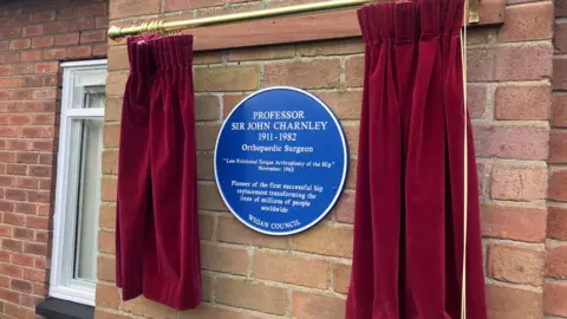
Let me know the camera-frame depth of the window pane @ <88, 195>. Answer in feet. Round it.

10

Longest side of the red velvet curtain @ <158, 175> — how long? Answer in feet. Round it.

2

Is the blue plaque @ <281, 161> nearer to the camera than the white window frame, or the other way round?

blue plaque

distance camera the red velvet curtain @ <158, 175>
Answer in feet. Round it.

6

